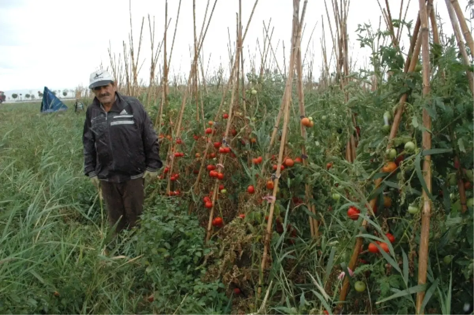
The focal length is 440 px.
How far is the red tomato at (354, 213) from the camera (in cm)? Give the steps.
Opposite edges: (353, 206), (353, 220)
Actual size ≈ 5.3 cm
Apparent size = 220 - 206 = 14 px
Distance from the camera = focal length × actual size / apparent size = 440 × 5.3 / 14 = 166.6 cm
